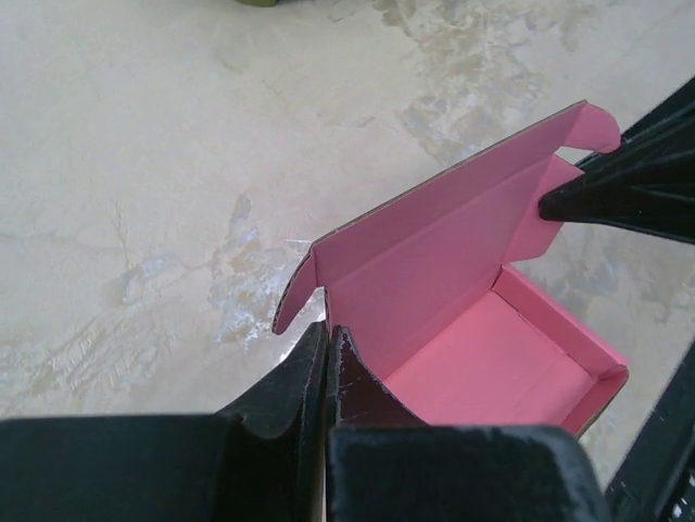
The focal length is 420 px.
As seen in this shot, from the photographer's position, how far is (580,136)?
172mm

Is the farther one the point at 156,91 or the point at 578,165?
the point at 156,91

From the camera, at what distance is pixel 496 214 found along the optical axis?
0.623 ft

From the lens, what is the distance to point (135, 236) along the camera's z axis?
321 mm

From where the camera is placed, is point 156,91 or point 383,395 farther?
point 156,91

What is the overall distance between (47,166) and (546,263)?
0.406m

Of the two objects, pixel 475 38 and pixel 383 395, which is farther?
pixel 475 38

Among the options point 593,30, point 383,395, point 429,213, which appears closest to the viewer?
point 383,395

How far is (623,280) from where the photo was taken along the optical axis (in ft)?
1.098

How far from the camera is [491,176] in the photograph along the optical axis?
0.165 metres

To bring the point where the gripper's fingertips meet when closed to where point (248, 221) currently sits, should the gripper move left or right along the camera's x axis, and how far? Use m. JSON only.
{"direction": "left", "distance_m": 0.075}

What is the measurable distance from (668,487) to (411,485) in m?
0.361

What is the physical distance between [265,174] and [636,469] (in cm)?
34.8

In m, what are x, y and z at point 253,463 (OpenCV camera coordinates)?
(-0.011, 0.021, 0.044)

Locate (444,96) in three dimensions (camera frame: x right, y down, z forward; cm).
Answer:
(8.1, -15.1, 37.9)

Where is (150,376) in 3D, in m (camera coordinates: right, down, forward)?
(-0.141, 0.077, 0.290)

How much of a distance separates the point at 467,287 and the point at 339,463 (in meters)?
0.208

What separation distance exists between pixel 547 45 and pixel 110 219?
0.424m

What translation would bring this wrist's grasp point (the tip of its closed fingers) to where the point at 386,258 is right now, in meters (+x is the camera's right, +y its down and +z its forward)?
(0.020, -0.027, 0.006)

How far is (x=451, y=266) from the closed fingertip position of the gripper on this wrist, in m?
0.075

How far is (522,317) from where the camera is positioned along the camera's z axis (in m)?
0.249

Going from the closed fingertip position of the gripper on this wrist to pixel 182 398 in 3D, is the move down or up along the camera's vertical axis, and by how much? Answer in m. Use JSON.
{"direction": "down", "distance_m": 0.067}

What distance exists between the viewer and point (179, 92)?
1.193 feet

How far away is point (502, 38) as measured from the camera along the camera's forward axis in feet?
1.328

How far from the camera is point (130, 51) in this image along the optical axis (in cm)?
37.4

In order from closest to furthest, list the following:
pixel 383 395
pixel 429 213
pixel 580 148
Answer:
pixel 383 395 → pixel 429 213 → pixel 580 148

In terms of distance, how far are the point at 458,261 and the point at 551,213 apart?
49 millimetres
